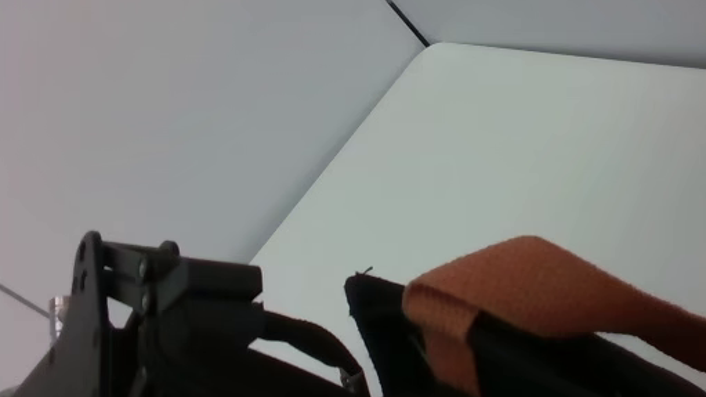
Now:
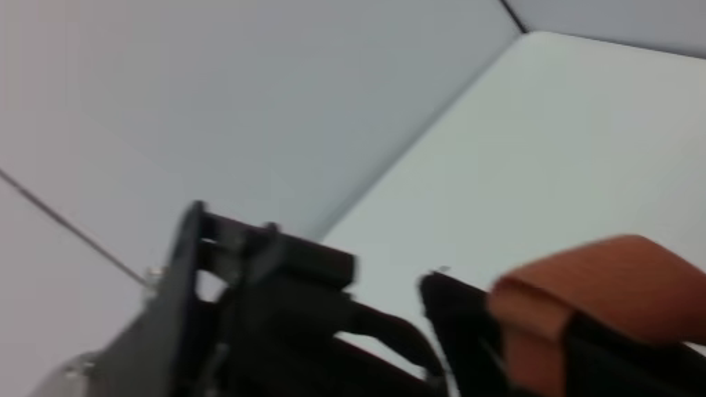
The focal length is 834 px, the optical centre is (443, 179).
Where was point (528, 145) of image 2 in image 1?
[437, 153]
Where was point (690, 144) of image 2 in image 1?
[586, 138]
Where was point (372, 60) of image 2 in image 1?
[278, 83]
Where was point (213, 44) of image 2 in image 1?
[113, 80]
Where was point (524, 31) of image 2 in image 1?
[426, 43]
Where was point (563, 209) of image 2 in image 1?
[474, 211]
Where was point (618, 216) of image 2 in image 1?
[525, 213]
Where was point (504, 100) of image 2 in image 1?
[412, 111]
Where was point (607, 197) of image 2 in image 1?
[514, 195]
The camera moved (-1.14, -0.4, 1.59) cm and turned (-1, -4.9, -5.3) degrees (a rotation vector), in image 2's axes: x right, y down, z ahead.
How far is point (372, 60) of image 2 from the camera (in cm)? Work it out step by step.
Same point in image 1: (278, 83)
Lens distortion: small
With the camera's turn undone = (278, 83) rotated by (1, 4.9, 5.3) degrees = (361, 58)
Parallax in x = 361 − 372 = -11 px
Pixels from centre = 361 − 443 = -82 px
Depth = (focal length × move right − pixels from centre × move ahead) / parallax = (834 × (-1.14) − (-82) × 1.59) / (-11) = (-950.76 − (-130.38)) / (-11) = -820.38 / (-11) = 74.6 cm
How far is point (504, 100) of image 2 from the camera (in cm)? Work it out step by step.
Same point in image 1: (412, 111)
Lens distortion: small
With the camera's turn undone = (412, 111) rotated by (1, 4.9, 5.3) degrees = (490, 97)
Parallax in x = 490 − 504 = -14 px
Pixels from centre = 490 − 443 = 47 px
Depth = (focal length × move right − pixels from centre × move ahead) / parallax = (834 × (-1.14) − 47 × 1.59) / (-14) = (-950.76 − 74.73) / (-14) = -1025.49 / (-14) = 73.2 cm
